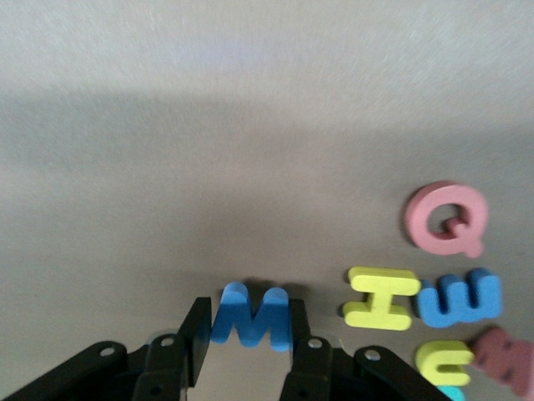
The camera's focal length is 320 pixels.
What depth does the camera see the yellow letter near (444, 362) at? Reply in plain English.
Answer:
The camera depth at the yellow letter near (444, 362) is 0.165 metres.
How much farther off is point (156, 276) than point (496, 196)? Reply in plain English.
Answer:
From the camera, point (156, 276) is more distant than point (496, 196) by 0.022 metres.
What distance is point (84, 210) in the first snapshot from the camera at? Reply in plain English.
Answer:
The camera depth at point (84, 210) in the first snapshot is 0.155 metres.
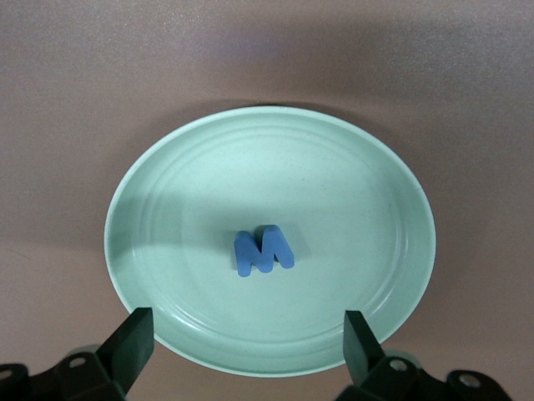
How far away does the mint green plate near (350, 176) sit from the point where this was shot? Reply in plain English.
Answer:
Looking through the camera, the mint green plate near (350, 176) is about 0.193 metres away.
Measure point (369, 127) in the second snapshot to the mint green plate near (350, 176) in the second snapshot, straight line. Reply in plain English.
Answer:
As the crow flies, point (369, 127) in the second snapshot to the mint green plate near (350, 176) in the second snapshot is 0.030 metres.
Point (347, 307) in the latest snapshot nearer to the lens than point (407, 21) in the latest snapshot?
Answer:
no
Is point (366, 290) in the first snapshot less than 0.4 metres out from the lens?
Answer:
yes
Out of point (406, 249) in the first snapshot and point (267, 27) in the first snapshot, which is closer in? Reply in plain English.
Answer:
Between point (406, 249) in the first snapshot and point (267, 27) in the first snapshot, the lens is nearest to point (267, 27) in the first snapshot.
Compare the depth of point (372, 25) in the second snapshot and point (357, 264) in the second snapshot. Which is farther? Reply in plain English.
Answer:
In terms of distance to the camera, between point (372, 25) in the second snapshot and point (357, 264) in the second snapshot the larger belongs to point (357, 264) in the second snapshot.
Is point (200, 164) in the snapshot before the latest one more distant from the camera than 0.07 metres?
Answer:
yes
